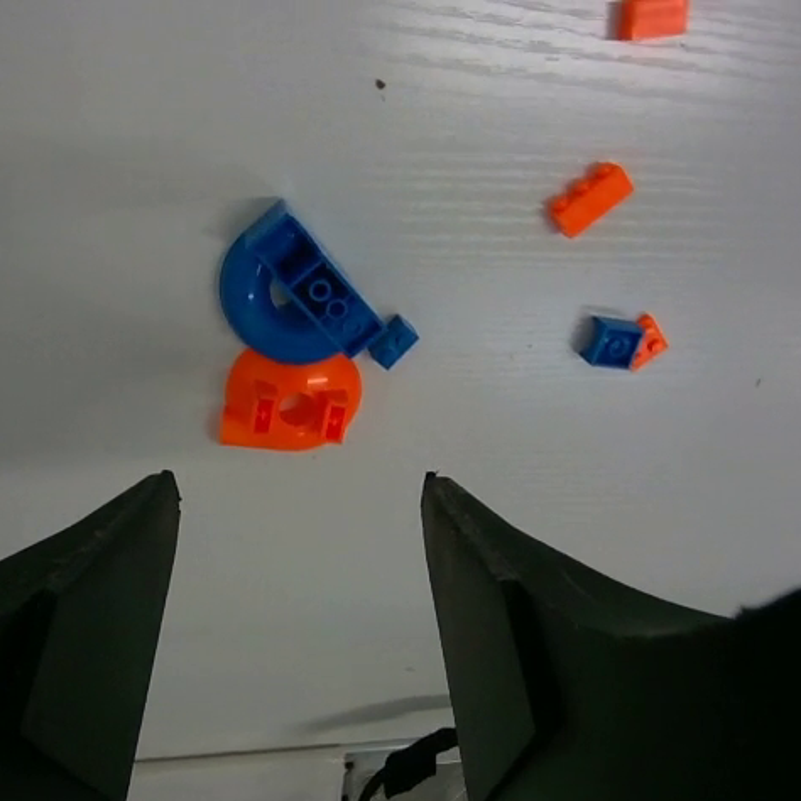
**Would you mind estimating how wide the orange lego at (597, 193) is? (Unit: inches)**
about 0.5 inches

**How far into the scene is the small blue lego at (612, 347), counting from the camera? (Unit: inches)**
about 9.1 inches

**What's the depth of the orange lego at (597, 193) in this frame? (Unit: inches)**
about 8.1 inches

